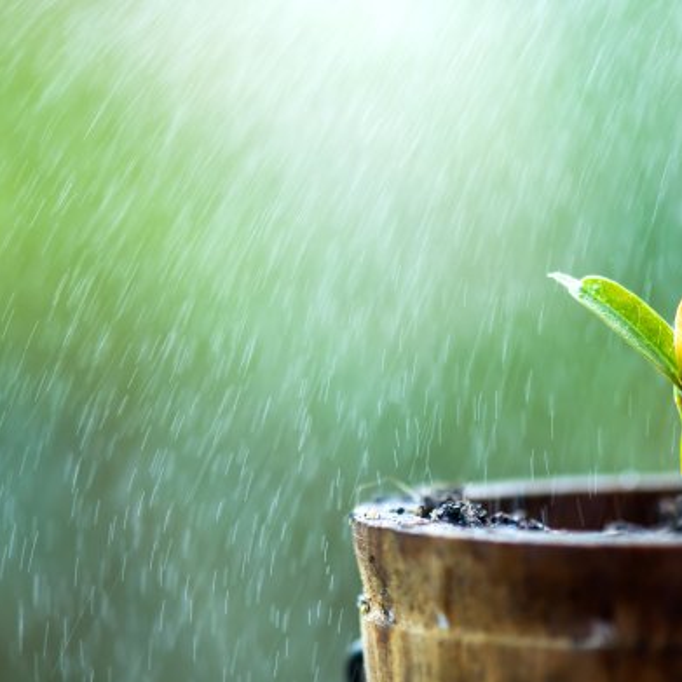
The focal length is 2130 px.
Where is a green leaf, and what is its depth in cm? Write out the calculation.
Pixel: (627, 320)
Edges: (548, 274), (681, 381)
Apparent size = sqrt((681 - 548)^2 + (381 - 274)^2) = 171 px
Real size: about 3.7 cm
Distance from the camera = focal length * real size / apparent size = 2130 * 3.7 / 171 = 46.1 cm
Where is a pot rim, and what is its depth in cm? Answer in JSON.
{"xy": [653, 536], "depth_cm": 42.2}
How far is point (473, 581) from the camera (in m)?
0.427
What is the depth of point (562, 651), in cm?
42.0
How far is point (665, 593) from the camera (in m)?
0.412
